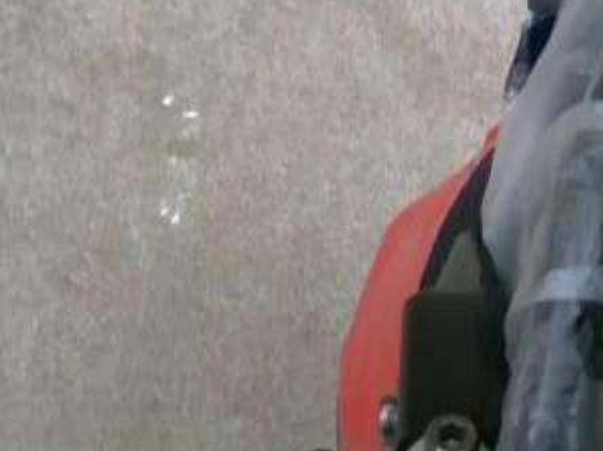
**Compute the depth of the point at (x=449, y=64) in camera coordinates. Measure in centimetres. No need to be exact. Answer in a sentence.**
The camera sees the point at (x=449, y=64) at a depth of 53 centimetres.

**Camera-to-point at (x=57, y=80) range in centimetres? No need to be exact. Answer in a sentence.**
The estimated depth of the point at (x=57, y=80) from the camera is 45 centimetres.

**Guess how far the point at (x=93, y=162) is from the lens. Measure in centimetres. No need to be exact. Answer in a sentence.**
The camera's distance to the point at (x=93, y=162) comes out to 43 centimetres.

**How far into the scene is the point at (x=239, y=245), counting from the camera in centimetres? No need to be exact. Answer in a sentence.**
The distance from the camera to the point at (x=239, y=245) is 43 centimetres.

